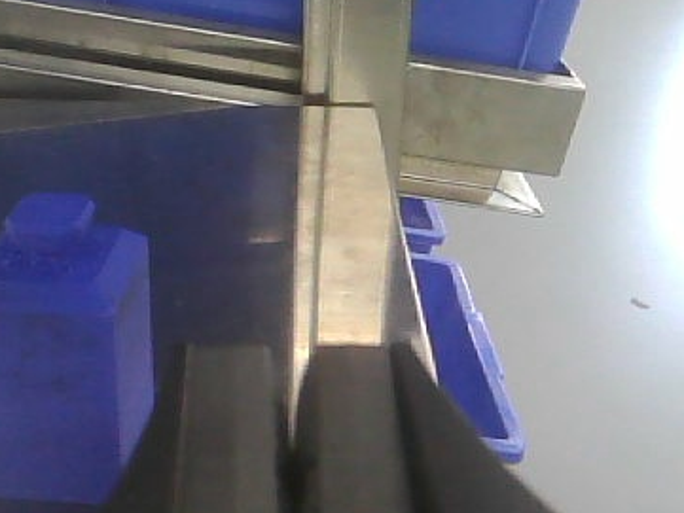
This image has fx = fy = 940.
**Any idea how far the point at (336, 72) is from the point at (647, 122), in metres? Answer in a sentence.**
The vector from the point at (336, 72) to the point at (647, 122) has a length of 2.159 m.

**How far from the camera would you say the point at (647, 122) is, in metres? Tell me briefly.**
The depth of the point at (647, 122) is 2.551 m.

**What depth does the camera see the point at (336, 72) at, in metres? Answer in a sentence.**
The z-distance from the camera to the point at (336, 72) is 0.569 m.

**How much further away from here is the point at (508, 195) than the point at (165, 341), in metres? Answer in a sentence.**
Relative to the point at (165, 341), the point at (508, 195) is further back by 0.334 m.

**How far does the camera sit from the point at (590, 436), in metres? Tell me briefly.**
The depth of the point at (590, 436) is 1.478 m.

**For the point at (199, 313) and the point at (491, 292), whose distance to the camera is larger? Answer in a sentence.**
Of the two, the point at (199, 313) and the point at (491, 292), the farther is the point at (491, 292).

**Please estimate how far the point at (590, 436) lies from the point at (199, 313). Answer in metres. Answer in a sentence.**
The Euclidean distance from the point at (590, 436) to the point at (199, 313) measures 1.217 m.

